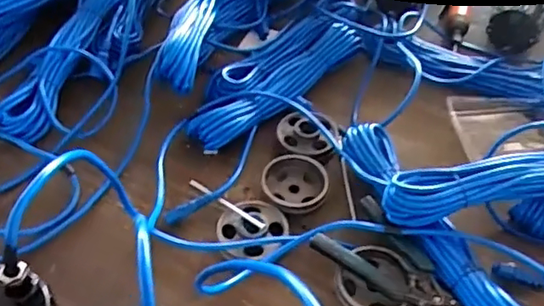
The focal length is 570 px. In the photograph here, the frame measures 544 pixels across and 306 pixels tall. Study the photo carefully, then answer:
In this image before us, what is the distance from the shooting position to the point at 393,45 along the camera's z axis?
0.958 meters

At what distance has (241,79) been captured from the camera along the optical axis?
894 mm

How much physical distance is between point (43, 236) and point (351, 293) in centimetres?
38.9

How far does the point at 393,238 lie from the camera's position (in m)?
0.698

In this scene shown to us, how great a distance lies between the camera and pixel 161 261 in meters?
0.666

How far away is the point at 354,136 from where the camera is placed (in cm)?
80.1

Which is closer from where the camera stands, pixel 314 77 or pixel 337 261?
pixel 337 261

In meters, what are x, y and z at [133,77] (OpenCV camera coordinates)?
(-0.219, -0.119, 0.907)

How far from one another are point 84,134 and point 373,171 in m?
0.425

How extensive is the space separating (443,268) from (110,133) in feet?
1.684

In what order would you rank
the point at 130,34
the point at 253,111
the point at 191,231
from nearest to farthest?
the point at 191,231, the point at 253,111, the point at 130,34

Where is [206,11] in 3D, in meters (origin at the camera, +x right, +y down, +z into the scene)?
(-0.108, -0.236, 0.954)

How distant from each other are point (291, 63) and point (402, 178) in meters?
0.323

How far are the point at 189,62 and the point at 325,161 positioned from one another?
25.1 cm

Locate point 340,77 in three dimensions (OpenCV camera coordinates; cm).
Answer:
(12.2, -13.4, 101.8)

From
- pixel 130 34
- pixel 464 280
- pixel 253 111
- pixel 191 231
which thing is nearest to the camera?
pixel 464 280

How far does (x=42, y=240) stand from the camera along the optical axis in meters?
0.720

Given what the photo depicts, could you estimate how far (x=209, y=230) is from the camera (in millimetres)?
760

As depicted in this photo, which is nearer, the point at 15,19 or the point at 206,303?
the point at 206,303

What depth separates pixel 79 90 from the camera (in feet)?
3.180

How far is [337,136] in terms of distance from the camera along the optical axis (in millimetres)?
838

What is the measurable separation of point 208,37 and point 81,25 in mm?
214

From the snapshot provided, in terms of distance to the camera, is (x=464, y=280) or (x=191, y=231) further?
(x=191, y=231)
